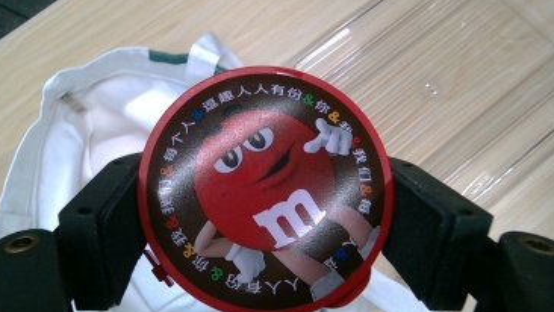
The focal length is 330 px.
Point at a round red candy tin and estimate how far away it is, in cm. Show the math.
Position in the image: (265, 199)
Opposite edges: (140, 192), (392, 192)
Size in the image = 392 - 140 = 252 px
Real size: about 6.6 cm
Depth = focal length * real size / size in the image = 330 * 6.6 / 252 = 8.6 cm
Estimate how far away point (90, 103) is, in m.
0.305
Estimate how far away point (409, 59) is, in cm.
33.1
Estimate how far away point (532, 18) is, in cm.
33.2
